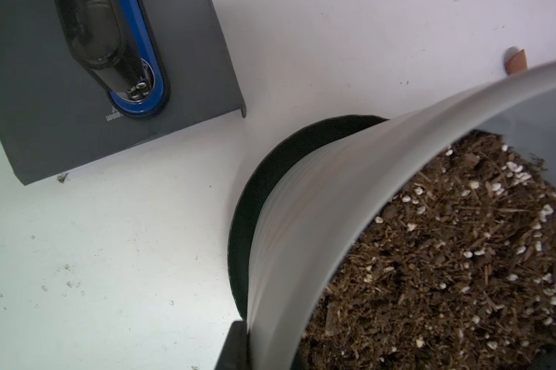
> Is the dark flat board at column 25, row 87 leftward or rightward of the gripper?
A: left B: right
A: left
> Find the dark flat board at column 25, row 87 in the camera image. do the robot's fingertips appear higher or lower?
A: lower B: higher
A: lower
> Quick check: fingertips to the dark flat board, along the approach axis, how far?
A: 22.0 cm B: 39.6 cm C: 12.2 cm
C: 12.2 cm
